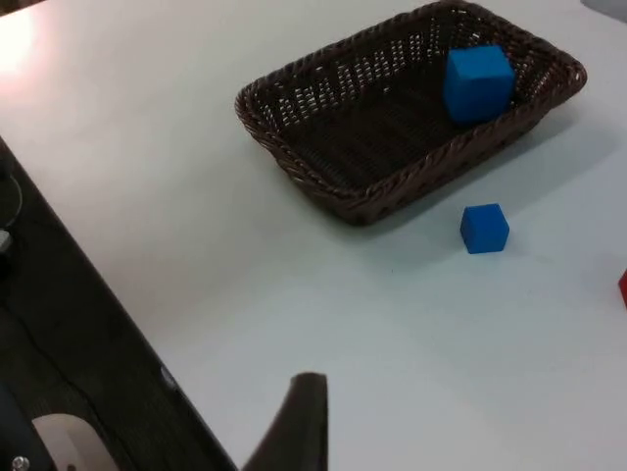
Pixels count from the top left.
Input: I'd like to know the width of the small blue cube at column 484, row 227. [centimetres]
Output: 4.0 centimetres.
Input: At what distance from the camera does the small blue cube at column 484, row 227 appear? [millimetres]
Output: 495 millimetres.
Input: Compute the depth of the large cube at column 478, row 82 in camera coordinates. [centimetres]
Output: 56.4 centimetres.
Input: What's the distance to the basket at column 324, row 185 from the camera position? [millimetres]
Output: 486 millimetres.
